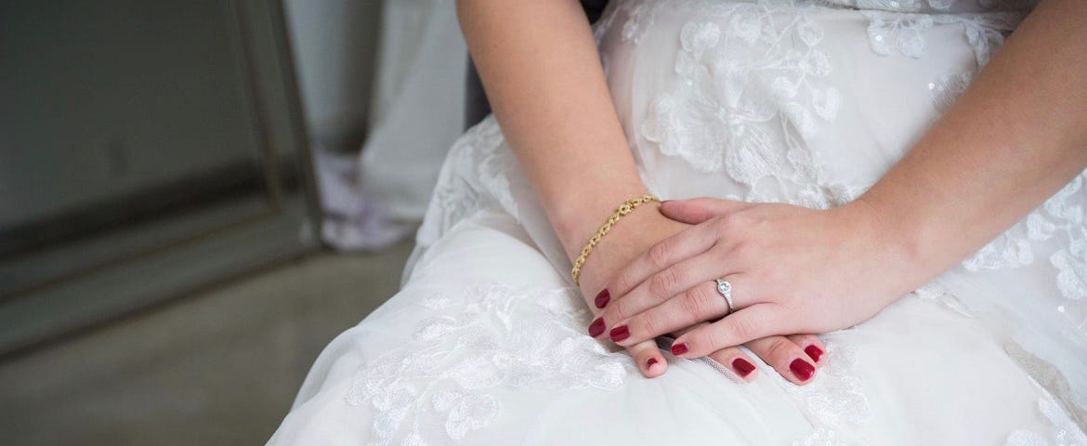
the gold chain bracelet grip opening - 0.5 centimeters
